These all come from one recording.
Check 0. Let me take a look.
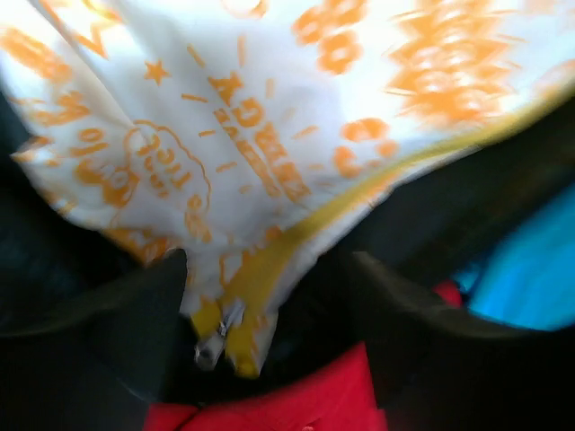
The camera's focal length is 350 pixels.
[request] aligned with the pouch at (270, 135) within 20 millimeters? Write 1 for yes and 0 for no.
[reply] 0
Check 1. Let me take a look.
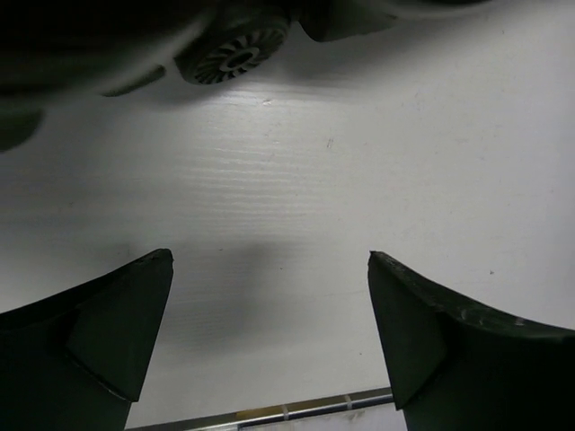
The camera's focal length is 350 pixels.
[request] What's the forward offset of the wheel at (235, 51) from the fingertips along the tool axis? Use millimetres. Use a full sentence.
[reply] Projected onto the approach axis, the distance from the fingertips to the wheel at (235, 51) comes to 62 millimeters.
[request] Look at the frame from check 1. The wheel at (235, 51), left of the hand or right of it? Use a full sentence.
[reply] For alignment with the wheel at (235, 51), the direction of travel is left.
